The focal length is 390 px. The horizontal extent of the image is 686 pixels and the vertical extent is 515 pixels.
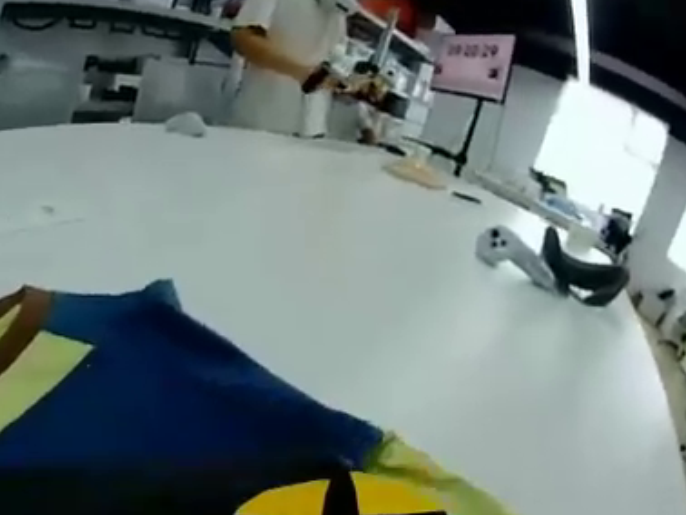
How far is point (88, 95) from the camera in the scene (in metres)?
1.606

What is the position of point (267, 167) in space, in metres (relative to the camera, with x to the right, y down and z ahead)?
(-0.133, -0.163, 0.671)

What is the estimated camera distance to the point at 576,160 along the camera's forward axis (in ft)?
15.296

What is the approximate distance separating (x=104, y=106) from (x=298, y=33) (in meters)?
1.163

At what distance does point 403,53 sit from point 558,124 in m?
2.524

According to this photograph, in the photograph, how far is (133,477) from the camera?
0.348 feet

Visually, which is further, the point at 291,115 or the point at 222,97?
the point at 222,97

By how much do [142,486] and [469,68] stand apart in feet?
6.901

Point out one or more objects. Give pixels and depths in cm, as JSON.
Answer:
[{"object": "shirt", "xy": [64, 434], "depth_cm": 11.2}, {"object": "table", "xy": [284, 262], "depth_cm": 32.9}]

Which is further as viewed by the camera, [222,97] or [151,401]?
[222,97]

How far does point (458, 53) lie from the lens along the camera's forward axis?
1.829 metres

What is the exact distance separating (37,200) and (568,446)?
51.6 centimetres

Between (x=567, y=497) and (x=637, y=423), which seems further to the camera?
(x=637, y=423)

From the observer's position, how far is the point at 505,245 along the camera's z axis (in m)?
0.530

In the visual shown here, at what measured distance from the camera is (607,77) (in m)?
4.167

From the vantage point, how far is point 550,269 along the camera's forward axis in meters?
0.537

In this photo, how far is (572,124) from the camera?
463.3 cm

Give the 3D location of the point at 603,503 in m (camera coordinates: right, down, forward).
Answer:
(0.164, 0.143, 0.159)
